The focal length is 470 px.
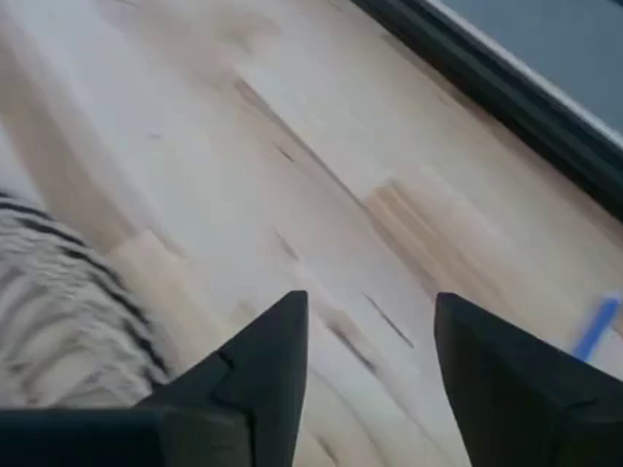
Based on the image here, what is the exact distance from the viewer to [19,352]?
21.1 cm

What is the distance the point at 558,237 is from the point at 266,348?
194 mm

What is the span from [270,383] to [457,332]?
40 millimetres

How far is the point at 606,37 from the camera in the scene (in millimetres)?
1425

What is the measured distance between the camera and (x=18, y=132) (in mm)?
272

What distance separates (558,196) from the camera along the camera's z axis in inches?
9.16

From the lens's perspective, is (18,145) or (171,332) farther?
(18,145)

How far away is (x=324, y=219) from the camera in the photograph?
235 mm

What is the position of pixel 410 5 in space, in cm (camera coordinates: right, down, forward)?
(6.1, -13.9, 28.4)

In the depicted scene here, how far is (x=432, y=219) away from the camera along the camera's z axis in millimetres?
231

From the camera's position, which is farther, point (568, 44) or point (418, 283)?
point (568, 44)

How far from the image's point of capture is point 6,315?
0.219 metres

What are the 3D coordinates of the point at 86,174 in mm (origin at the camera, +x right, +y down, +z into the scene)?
(-120, -32, 256)

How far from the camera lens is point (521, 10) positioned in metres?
1.495

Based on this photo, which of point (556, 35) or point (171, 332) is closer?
point (171, 332)

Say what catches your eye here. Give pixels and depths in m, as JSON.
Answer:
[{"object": "blue utensil", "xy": [596, 326], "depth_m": 0.203}]

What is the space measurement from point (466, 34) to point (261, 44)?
0.122 metres

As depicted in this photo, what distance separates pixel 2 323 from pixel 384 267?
17.6 cm
